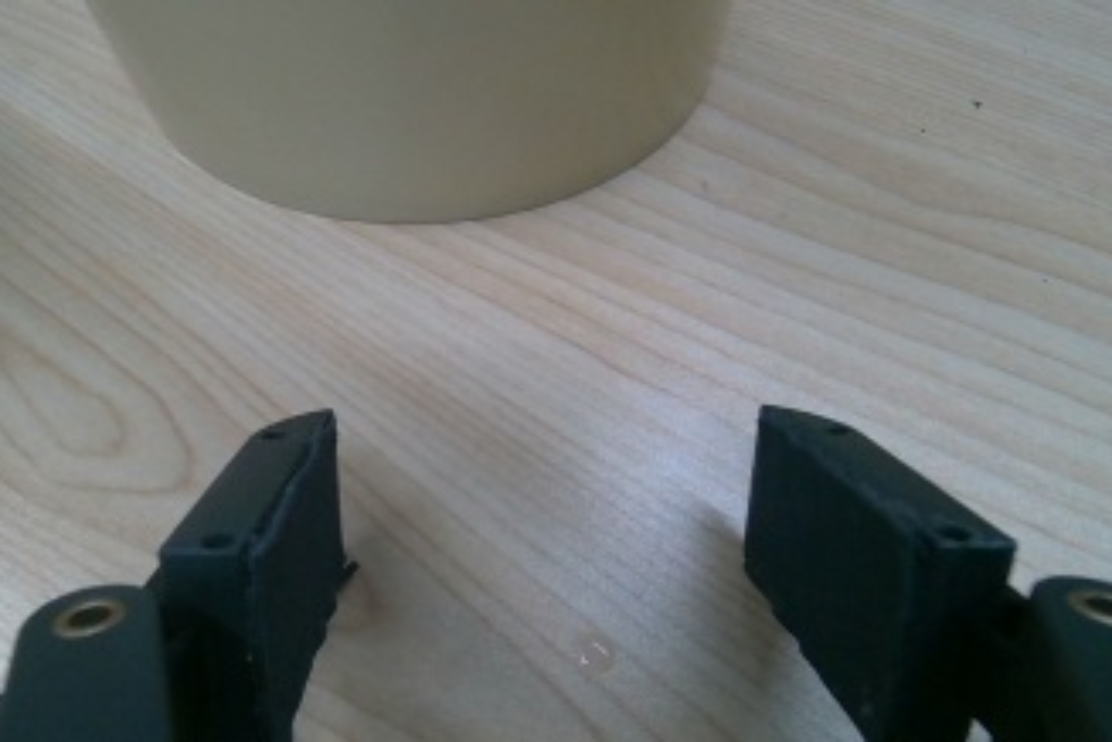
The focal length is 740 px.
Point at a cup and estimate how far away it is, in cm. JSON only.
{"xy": [368, 110], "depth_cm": 11.9}
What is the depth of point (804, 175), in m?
0.150
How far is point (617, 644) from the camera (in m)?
0.102
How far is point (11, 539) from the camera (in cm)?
10.9
